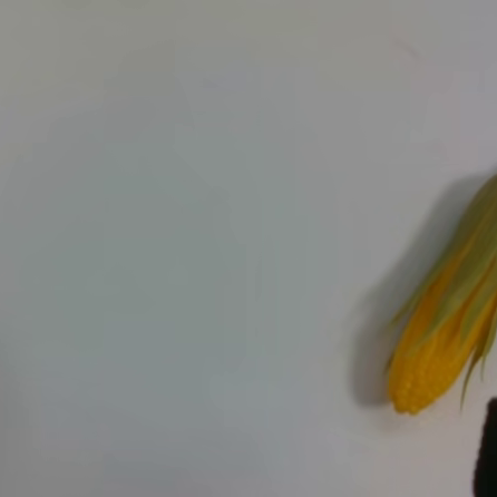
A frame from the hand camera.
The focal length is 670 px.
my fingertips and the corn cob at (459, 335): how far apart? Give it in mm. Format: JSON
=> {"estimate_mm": 312}
